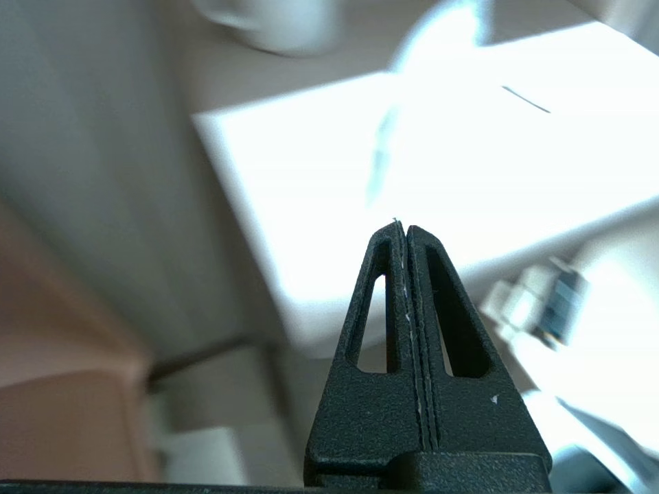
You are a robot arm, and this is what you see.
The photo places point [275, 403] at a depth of 111 centimetres.
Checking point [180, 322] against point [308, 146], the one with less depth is point [308, 146].
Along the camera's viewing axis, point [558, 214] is 32 centimetres out.
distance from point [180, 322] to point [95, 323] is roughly 42 centimetres
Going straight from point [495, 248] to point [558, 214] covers 6 centimetres.
